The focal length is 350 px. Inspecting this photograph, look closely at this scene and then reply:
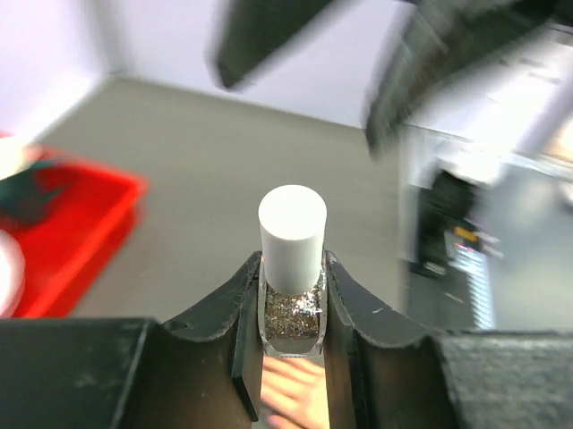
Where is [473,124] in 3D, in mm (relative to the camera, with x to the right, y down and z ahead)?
(244, -121, 465)

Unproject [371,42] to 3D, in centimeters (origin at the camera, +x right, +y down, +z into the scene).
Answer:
(15.7, -34.0, 68.3)

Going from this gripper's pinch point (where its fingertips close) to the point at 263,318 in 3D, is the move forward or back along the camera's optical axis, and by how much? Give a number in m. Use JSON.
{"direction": "back", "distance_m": 0.046}

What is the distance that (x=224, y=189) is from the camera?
0.629m

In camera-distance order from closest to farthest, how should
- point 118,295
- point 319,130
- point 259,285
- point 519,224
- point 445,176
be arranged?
1. point 259,285
2. point 118,295
3. point 445,176
4. point 519,224
5. point 319,130

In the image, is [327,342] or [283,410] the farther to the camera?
[283,410]

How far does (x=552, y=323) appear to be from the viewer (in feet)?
1.704

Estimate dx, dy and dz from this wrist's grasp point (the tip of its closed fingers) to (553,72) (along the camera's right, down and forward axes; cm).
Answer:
(29.1, -17.7, 23.5)

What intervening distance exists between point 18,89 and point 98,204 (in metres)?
0.302

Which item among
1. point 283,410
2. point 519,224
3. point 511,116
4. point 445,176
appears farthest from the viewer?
point 519,224

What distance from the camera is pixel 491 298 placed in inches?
21.23

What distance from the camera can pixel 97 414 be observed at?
32 millimetres

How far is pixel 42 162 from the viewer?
0.485m

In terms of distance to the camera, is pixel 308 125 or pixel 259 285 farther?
pixel 308 125

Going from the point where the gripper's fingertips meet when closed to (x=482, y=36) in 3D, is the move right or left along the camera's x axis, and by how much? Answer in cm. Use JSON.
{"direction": "right", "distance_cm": 5.4}

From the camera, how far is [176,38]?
0.776 m

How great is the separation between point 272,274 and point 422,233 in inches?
21.91

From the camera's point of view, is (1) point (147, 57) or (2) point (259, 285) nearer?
(2) point (259, 285)

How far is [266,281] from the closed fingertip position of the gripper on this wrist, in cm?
4.4

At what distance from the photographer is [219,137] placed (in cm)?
72.4

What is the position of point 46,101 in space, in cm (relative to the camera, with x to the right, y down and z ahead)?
(-49.6, -23.0, 70.0)

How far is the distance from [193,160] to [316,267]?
619 mm

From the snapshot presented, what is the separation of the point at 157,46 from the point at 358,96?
0.477 m

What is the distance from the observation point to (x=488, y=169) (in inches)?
18.43

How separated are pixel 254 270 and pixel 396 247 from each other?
0.502 meters

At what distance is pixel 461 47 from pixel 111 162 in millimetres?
666

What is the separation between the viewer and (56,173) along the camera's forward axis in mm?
511
